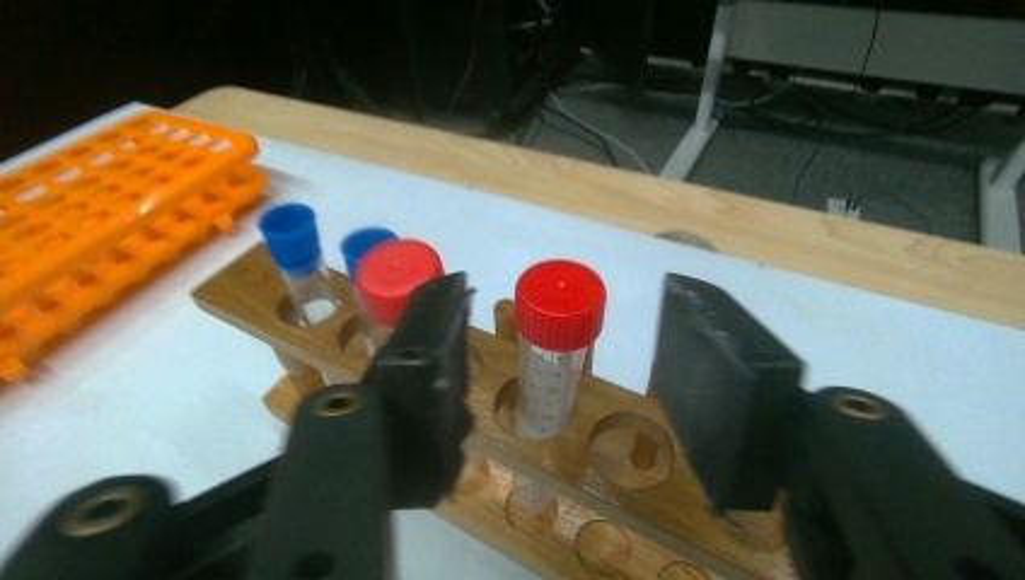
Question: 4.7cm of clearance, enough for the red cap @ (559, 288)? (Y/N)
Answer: Y

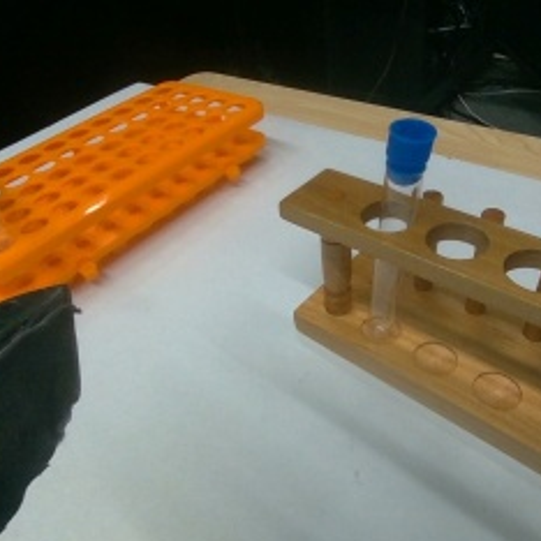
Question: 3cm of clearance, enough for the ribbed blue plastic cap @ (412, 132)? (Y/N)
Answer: Y

